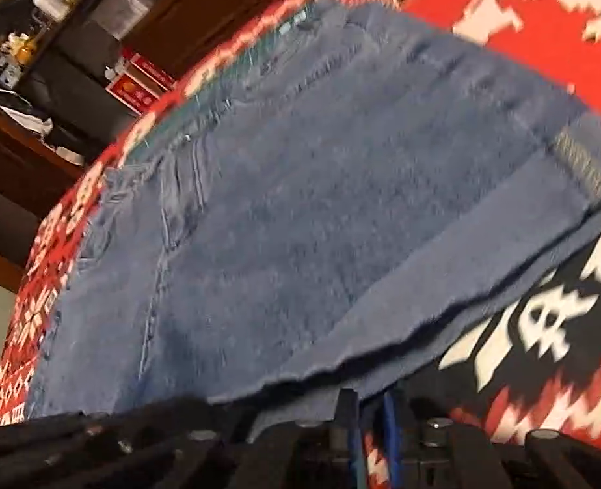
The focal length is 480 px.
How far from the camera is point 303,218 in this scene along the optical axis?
250mm

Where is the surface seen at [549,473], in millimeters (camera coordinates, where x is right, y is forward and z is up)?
(41, 66, -38)

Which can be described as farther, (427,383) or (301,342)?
(301,342)

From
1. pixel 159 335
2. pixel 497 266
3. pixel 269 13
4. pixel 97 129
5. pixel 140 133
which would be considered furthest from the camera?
pixel 97 129

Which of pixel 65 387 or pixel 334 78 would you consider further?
pixel 65 387

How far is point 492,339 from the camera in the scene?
0.161 meters

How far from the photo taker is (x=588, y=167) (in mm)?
154

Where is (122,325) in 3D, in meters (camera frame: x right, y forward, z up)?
(-0.136, 0.346, -0.059)

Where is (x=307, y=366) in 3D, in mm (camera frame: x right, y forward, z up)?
(3, 197, -51)

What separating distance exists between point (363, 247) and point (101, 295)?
0.272 m

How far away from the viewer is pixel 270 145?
303 millimetres

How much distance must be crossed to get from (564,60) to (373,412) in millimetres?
186

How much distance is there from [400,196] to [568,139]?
0.255ft

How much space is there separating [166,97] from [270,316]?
476 mm

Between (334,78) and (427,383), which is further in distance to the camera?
(334,78)

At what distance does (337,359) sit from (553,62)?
0.572ft

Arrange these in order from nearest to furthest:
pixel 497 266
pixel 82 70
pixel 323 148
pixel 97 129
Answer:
pixel 497 266, pixel 323 148, pixel 82 70, pixel 97 129

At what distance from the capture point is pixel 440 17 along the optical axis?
0.936 ft

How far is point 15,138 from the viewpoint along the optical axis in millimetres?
1640

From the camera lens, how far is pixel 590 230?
0.488ft

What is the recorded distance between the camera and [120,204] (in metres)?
0.470

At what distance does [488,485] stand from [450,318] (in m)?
0.109

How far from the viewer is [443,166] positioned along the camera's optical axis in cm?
20.2
